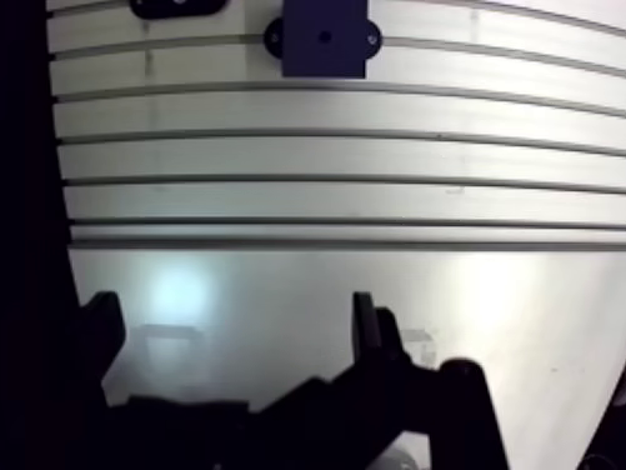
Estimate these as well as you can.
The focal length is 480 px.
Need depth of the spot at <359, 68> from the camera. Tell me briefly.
Relative to the camera, the spot at <359, 68> sits at a depth of 16.0 in.
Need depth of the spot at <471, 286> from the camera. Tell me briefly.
Relative to the camera, the spot at <471, 286> sits at a depth of 22.2 in.
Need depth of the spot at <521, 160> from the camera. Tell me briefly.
Relative to the camera, the spot at <521, 160> sits at a depth of 20.1 in.
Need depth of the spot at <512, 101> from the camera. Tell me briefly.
Relative to the camera, the spot at <512, 101> sits at a depth of 19.1 in.
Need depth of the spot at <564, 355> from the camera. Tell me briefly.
Relative to the camera, the spot at <564, 355> sits at a depth of 23.9 in.
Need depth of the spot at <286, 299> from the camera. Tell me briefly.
Relative to the camera, the spot at <286, 299> sits at a depth of 22.3 in.
